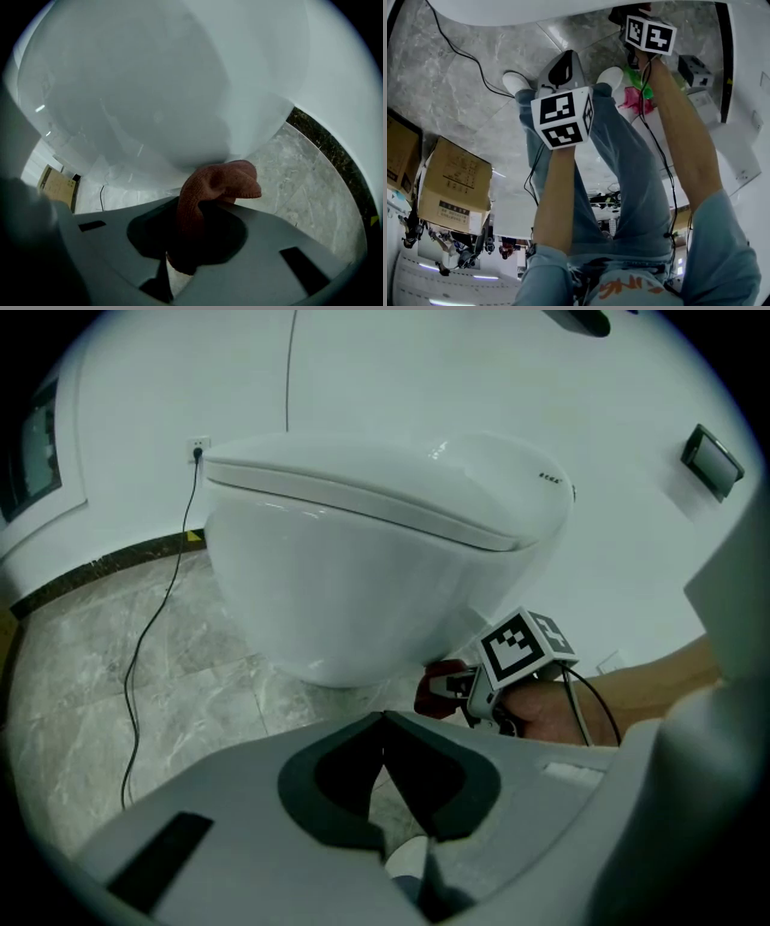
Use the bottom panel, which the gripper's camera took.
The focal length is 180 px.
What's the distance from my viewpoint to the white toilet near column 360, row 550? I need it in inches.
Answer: approx. 4.5 in
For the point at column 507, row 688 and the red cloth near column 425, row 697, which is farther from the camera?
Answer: the red cloth near column 425, row 697
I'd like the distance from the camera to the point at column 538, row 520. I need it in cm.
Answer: approx. 23.7 cm
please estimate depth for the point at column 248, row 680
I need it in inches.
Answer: approx. 14.2 in
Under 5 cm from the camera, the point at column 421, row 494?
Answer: nope
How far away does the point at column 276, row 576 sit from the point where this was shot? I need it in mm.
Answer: approx. 131 mm
